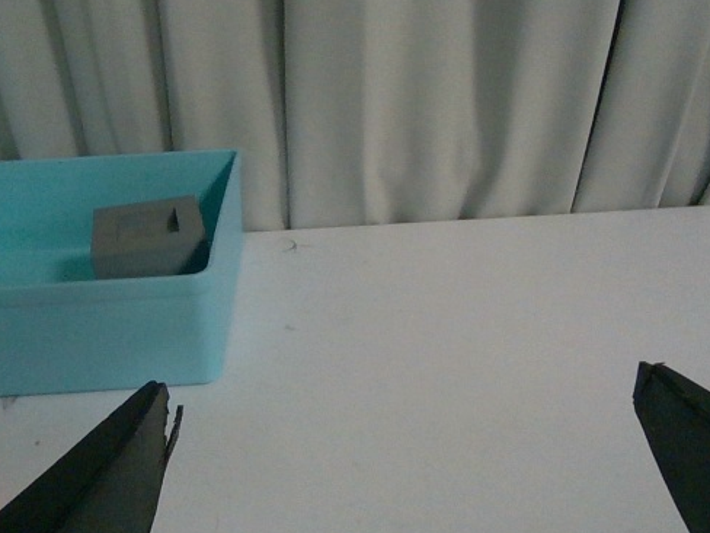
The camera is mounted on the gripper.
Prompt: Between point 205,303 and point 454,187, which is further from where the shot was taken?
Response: Point 454,187.

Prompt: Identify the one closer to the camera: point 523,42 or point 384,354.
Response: Point 384,354.

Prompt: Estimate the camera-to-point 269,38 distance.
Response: Approximately 53.4 cm.

